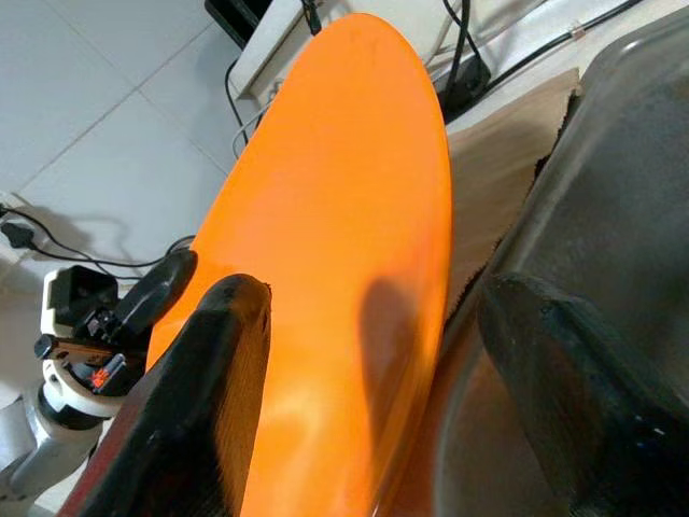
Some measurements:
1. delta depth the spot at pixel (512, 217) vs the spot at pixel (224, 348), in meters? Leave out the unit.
0.189
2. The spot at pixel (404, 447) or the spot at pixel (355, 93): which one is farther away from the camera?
spot at pixel (355, 93)
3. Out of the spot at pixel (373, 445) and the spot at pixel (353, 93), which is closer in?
spot at pixel (373, 445)
